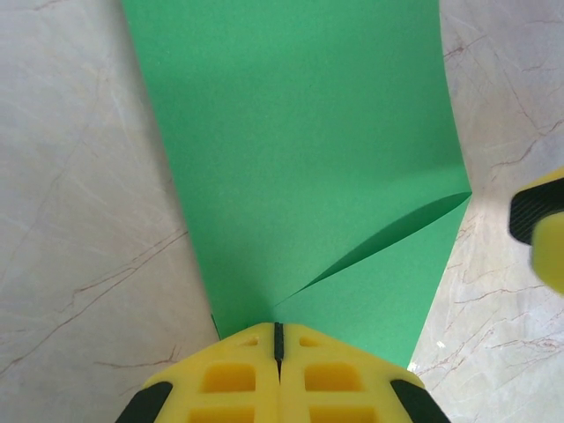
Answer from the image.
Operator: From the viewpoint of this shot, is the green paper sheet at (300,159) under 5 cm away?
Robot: No
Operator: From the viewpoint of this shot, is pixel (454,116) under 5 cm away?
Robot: No
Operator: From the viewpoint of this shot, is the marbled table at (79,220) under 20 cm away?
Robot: Yes
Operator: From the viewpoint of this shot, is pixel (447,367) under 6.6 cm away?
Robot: No
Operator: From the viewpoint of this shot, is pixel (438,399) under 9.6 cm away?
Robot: No
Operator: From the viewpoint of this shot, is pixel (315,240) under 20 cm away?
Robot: Yes
